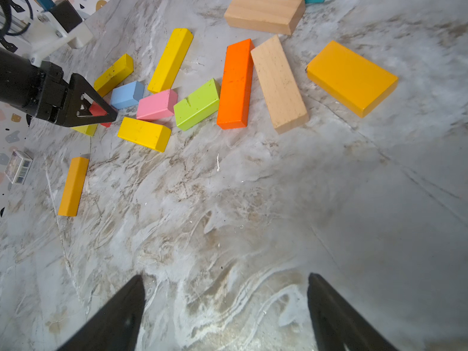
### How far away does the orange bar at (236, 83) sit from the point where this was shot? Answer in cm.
Roughly 20.5 cm from the viewpoint.

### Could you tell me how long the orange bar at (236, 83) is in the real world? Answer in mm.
I'd say 91 mm.

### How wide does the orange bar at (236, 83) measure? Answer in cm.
It's about 3.1 cm across.

